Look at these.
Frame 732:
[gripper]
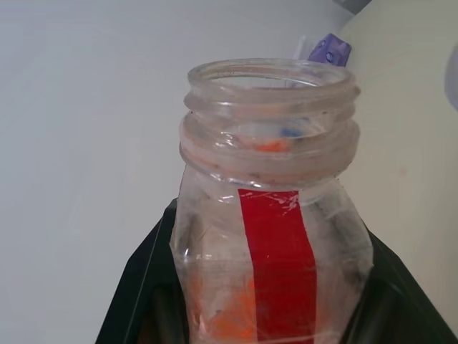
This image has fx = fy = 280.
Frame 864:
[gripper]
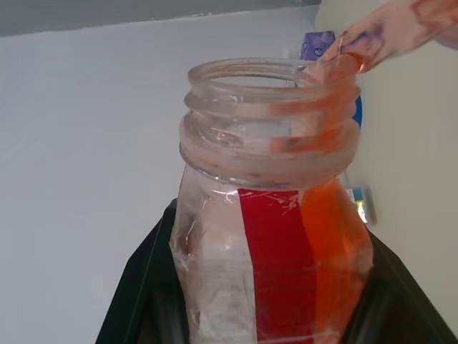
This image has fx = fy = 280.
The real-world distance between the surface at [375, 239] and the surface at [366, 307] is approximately 0.019m.
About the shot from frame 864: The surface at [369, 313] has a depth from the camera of 0.065m.
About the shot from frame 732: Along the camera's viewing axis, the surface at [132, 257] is 0.068m out.
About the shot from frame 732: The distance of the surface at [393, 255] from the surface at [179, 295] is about 0.056m.
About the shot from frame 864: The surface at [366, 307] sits 0.065m from the camera.
